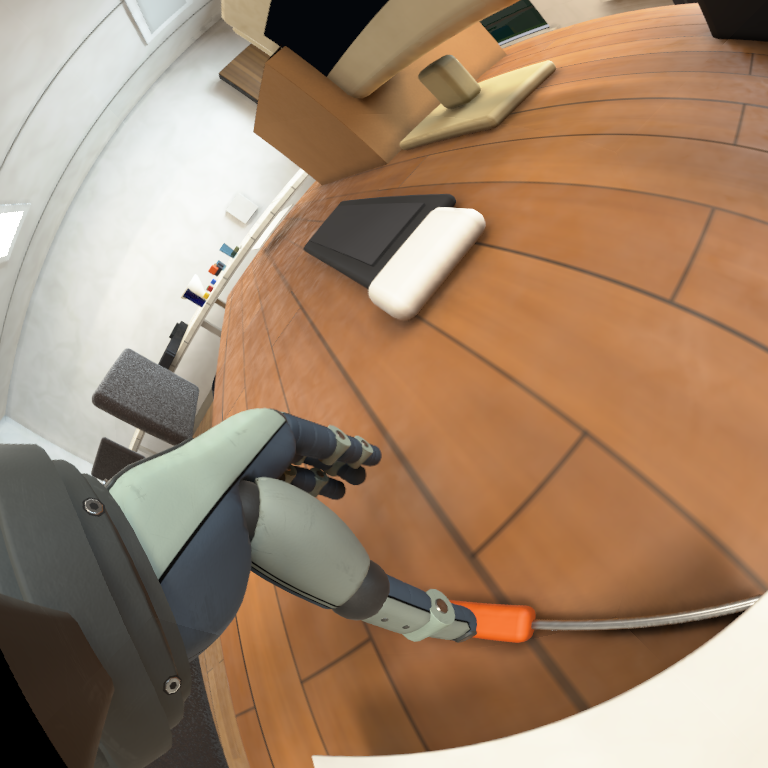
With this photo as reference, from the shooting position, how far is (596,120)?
0.242 metres

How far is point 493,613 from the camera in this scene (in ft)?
0.418

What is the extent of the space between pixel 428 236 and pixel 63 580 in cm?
33.1

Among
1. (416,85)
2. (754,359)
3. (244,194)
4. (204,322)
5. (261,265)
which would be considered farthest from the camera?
(244,194)

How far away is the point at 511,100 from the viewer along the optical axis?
1.206ft

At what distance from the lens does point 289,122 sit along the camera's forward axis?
2.458ft

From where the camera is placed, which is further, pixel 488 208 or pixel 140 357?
pixel 140 357

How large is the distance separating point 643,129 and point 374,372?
1.179ft

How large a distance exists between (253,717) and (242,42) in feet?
16.219

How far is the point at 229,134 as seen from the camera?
2861 millimetres

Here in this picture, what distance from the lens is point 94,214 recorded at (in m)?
2.595

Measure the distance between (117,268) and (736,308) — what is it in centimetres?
458.9

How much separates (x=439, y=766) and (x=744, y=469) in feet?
0.559

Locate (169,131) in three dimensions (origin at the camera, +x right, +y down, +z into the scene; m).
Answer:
(-2.379, -2.800, 2.550)

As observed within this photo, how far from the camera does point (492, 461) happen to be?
186 mm

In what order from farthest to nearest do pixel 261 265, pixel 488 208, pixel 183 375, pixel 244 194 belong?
pixel 183 375 > pixel 244 194 > pixel 261 265 > pixel 488 208

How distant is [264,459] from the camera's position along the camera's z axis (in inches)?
3.52

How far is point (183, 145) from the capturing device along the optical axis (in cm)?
270.7

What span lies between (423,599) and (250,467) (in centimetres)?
6.4

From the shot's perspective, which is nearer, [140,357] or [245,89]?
[140,357]

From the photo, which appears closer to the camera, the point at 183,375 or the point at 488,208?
the point at 488,208

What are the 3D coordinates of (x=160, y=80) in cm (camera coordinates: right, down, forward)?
(-249.9, -339.3, 216.2)

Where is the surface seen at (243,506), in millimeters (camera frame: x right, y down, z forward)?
(-32, 28, 70)
